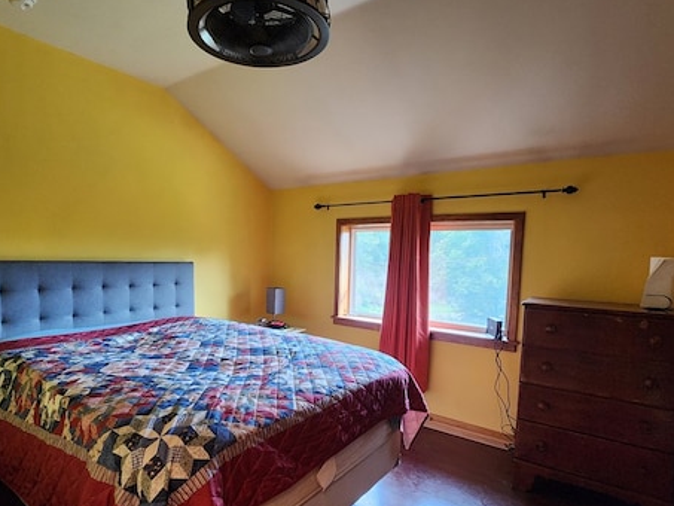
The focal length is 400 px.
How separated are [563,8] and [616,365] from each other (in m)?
1.74

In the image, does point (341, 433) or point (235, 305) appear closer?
point (341, 433)

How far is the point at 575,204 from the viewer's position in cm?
273

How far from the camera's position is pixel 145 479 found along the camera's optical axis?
1019 millimetres

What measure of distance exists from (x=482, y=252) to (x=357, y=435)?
1.92 metres

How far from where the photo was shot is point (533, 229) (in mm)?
2861

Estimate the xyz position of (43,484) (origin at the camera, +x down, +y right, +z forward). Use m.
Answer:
(0.85, -1.07, 1.34)

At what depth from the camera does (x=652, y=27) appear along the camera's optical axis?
6.37ft

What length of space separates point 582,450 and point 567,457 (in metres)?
0.09

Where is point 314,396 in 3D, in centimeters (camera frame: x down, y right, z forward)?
(58, -9, 154)

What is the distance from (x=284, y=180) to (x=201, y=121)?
0.92m

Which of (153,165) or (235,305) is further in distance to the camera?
(235,305)

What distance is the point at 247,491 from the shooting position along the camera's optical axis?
1.18 metres

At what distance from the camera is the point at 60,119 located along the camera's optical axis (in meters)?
2.62

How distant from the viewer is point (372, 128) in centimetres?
302

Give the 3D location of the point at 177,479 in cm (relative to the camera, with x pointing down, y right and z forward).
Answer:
(63, -44, 103)

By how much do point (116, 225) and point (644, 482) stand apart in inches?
141

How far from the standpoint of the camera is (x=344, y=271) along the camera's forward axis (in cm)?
381

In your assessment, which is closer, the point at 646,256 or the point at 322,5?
the point at 322,5

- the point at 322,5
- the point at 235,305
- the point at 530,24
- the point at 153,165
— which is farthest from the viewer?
the point at 235,305

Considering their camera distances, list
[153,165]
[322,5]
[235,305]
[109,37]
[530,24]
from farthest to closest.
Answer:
[235,305], [153,165], [109,37], [530,24], [322,5]

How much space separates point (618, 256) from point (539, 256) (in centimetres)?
44

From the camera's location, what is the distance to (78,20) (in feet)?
7.59
